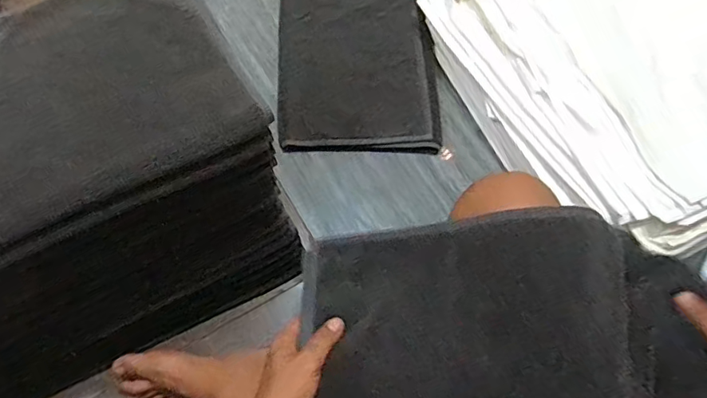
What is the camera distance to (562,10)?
2.827ft

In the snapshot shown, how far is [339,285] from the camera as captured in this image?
58.8cm

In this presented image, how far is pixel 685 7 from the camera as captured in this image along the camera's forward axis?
0.89 m

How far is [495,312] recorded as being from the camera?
591 millimetres

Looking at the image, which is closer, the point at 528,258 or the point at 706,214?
the point at 528,258

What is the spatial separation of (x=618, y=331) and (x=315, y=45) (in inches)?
24.46

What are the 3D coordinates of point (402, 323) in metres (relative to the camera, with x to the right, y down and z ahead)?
(0.051, 0.136, 0.584)

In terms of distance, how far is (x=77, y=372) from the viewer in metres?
0.64

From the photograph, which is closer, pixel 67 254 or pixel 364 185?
pixel 67 254

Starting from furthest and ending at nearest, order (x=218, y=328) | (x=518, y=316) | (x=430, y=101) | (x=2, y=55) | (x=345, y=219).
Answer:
(x=430, y=101)
(x=345, y=219)
(x=218, y=328)
(x=518, y=316)
(x=2, y=55)

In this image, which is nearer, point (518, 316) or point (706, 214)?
point (518, 316)

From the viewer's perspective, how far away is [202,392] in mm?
606

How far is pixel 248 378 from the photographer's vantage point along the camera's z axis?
62.0cm

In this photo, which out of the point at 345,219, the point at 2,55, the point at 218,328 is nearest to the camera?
the point at 2,55

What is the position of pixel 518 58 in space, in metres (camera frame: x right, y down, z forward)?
(0.238, -0.208, 0.793)

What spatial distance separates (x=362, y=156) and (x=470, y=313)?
1.073 feet

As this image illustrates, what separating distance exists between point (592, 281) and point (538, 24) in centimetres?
41.2

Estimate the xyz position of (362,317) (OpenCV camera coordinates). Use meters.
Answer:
(0.007, 0.130, 0.580)

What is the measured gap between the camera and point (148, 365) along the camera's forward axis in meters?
0.61

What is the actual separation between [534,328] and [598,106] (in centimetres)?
35.3

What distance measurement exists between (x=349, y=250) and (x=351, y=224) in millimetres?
177

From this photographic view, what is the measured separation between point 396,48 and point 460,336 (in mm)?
517

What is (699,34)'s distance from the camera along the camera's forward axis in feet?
2.86
